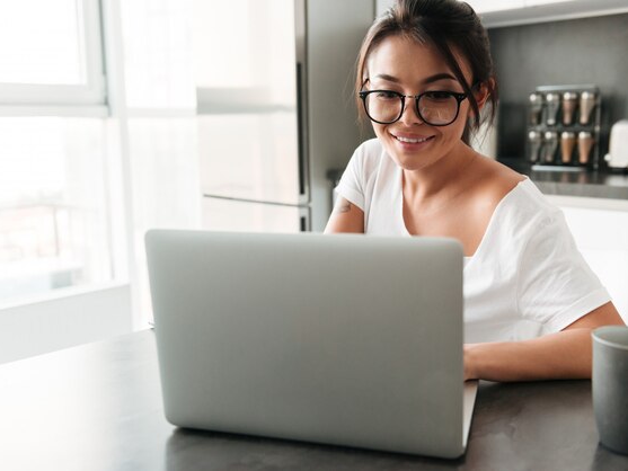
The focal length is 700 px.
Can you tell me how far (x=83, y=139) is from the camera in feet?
10.4

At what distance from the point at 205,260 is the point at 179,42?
2821 mm

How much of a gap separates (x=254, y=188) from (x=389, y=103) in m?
1.88

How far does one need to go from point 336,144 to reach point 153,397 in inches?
84.2

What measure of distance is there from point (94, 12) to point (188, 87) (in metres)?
0.53

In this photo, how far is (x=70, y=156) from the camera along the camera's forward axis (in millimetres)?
3118

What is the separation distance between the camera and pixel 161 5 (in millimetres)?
3229

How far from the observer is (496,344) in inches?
33.8

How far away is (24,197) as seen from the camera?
294 cm

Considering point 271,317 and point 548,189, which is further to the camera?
point 548,189

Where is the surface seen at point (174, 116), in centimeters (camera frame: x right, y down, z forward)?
(-67, -57, 337)

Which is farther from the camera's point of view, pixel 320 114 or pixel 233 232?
pixel 320 114

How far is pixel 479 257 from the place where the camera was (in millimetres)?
1048

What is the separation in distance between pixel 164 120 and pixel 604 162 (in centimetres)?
199

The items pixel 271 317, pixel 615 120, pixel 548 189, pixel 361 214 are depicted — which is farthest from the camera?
pixel 615 120

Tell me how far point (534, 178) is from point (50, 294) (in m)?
1.99

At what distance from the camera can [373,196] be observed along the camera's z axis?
4.44 feet

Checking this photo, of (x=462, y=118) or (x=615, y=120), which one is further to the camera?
(x=615, y=120)

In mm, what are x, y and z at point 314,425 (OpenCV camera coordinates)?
(0, 190, 696)

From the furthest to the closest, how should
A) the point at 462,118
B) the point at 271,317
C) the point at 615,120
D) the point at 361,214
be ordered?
the point at 615,120 > the point at 361,214 > the point at 462,118 > the point at 271,317

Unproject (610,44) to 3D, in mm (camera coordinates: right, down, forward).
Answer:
(1168, -753, 2717)

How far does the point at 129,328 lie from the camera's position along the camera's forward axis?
3.13 meters

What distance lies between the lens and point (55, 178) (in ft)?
10.1
